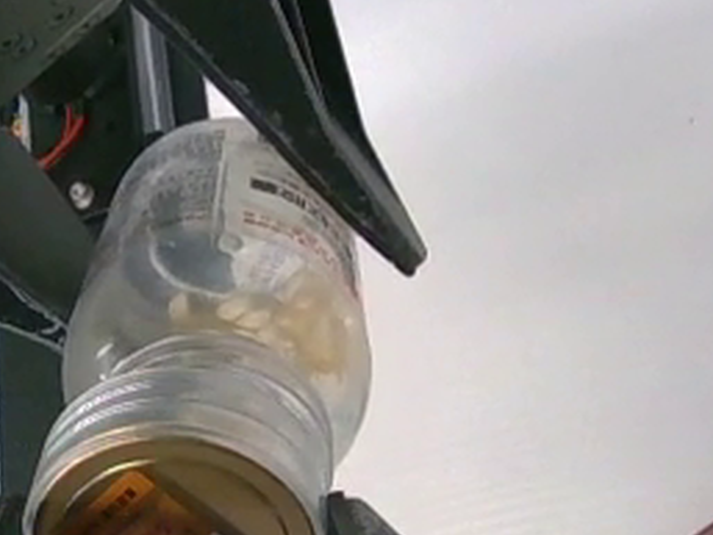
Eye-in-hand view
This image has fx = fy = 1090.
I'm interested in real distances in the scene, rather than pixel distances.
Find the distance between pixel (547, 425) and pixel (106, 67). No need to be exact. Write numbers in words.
thirty-two centimetres
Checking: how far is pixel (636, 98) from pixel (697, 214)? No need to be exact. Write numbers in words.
six centimetres
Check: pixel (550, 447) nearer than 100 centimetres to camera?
yep
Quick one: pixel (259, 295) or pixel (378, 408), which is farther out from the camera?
pixel (378, 408)
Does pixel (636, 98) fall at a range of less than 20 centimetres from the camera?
nope
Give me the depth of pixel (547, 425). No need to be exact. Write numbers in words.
forty-eight centimetres
